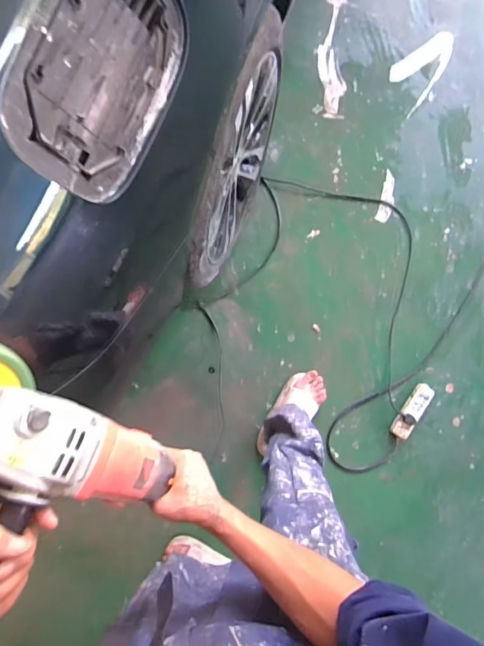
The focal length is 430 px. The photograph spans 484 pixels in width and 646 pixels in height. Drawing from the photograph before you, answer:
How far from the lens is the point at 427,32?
138.1 centimetres

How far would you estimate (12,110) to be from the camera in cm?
42.8

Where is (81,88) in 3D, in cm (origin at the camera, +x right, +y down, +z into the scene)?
(-16.5, -24.3, 46.7)

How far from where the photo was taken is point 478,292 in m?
1.293

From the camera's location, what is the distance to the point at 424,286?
129.8 cm

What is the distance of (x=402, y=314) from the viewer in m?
1.293

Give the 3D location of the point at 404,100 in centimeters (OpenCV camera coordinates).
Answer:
(51.5, -69.7, 135.6)

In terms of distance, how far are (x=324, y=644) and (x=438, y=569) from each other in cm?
100.2

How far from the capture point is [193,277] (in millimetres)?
979

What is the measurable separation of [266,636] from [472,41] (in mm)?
1672

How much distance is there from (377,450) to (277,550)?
2.785 ft

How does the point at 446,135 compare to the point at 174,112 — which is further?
the point at 446,135

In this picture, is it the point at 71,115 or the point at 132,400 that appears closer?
the point at 71,115

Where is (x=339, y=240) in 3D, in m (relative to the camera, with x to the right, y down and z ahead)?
(0.307, -0.254, 1.329)

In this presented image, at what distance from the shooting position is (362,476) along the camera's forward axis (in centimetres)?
123.4

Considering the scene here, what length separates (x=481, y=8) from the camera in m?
1.339

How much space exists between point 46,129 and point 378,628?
1.827 ft

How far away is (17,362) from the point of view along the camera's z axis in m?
0.466

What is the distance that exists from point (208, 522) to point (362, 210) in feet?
3.595

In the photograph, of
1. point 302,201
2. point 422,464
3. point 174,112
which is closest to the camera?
point 174,112

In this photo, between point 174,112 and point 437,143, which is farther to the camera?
point 437,143

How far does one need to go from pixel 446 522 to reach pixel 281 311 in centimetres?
79.3

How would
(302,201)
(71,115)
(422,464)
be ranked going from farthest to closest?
1. (302,201)
2. (422,464)
3. (71,115)
